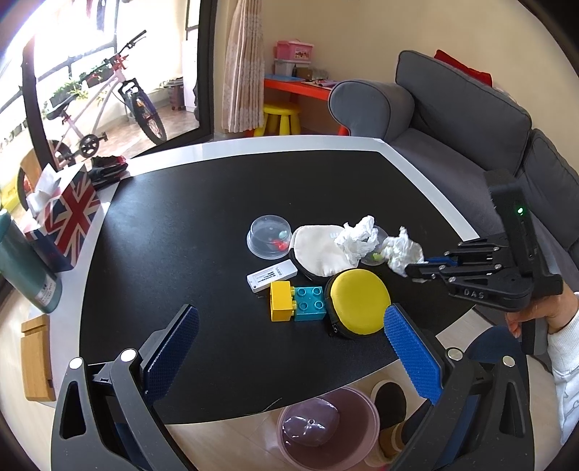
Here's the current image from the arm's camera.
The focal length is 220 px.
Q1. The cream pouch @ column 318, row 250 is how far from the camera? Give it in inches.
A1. 10.5 inches

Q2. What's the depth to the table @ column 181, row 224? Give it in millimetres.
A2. 295 millimetres

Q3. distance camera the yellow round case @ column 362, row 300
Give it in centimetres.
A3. 21.0 centimetres

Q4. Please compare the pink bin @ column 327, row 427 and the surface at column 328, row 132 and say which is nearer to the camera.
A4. the pink bin @ column 327, row 427

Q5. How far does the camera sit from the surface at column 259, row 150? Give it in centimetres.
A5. 46.0 centimetres

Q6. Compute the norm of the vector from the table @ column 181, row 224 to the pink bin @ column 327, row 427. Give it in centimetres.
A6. 60.5 centimetres

